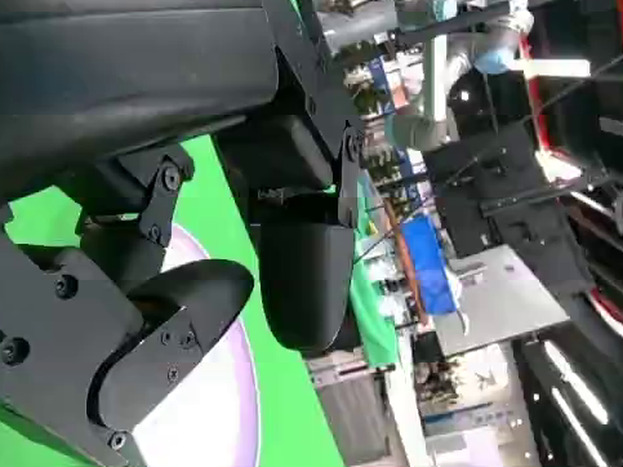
Comparing pixel (330, 372) with pixel (209, 357), the object at greater depth is pixel (330, 372).
Relative to the camera, pixel (412, 225) sits at a depth of 1.24 meters.
Between pixel (467, 173) and pixel (403, 254), the more distant from the lens is pixel (467, 173).
From the lens, pixel (476, 154) is about 2.46 meters away.
The camera is separated from pixel (592, 128) by 5.25 meters.
From pixel (330, 372) to pixel (412, 225) it is 0.41 meters.
